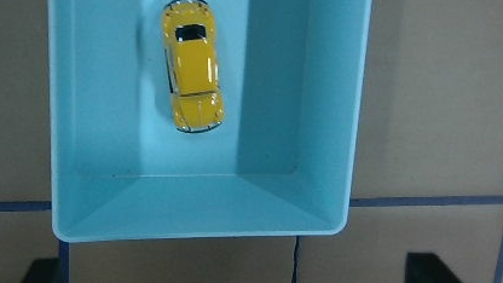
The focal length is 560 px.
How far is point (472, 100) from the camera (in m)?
0.572
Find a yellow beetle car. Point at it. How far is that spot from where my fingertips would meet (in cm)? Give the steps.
Where the fingertips would meet: pixel (230, 269), depth ~ 16.0 cm
Yellow beetle car: pixel (188, 17), depth ~ 48.9 cm
Ahead = object depth - fingertip depth = 48.9 - 16.0 = 32.9 cm
Right of the fingertips ~ -1.2 cm
Down from the fingertips ~ -10.0 cm
Total distance = sqrt(ahead**2 + right**2 + down**2) = sqrt(32.9**2 + (-1.2)**2 + (-10.0)**2) = 34.4 cm
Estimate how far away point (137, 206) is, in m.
0.486
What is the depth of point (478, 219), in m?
0.606
